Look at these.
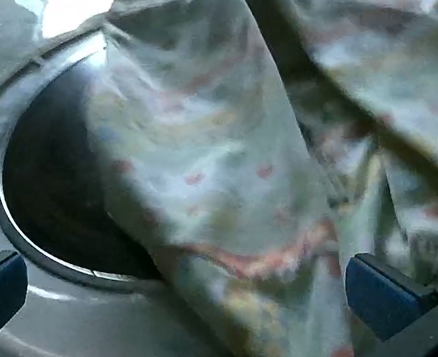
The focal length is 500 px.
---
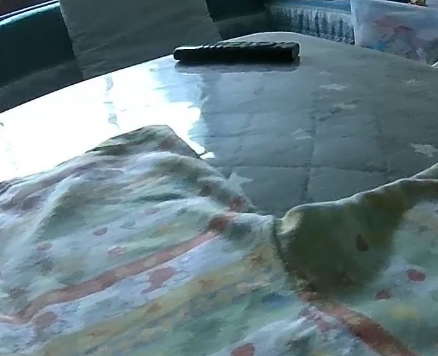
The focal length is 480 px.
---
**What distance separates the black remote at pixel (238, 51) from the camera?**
61.3 centimetres

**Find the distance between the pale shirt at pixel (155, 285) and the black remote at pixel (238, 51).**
44.6 centimetres

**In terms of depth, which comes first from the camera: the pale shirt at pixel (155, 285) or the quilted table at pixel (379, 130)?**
The pale shirt

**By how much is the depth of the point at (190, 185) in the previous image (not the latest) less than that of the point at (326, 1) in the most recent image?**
168.0 centimetres

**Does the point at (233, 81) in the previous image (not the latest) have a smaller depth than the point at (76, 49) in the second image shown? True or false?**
True

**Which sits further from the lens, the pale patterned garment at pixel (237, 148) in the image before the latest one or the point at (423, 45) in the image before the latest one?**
The point at (423, 45) in the image before the latest one

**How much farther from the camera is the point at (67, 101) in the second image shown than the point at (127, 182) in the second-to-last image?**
34.5 centimetres

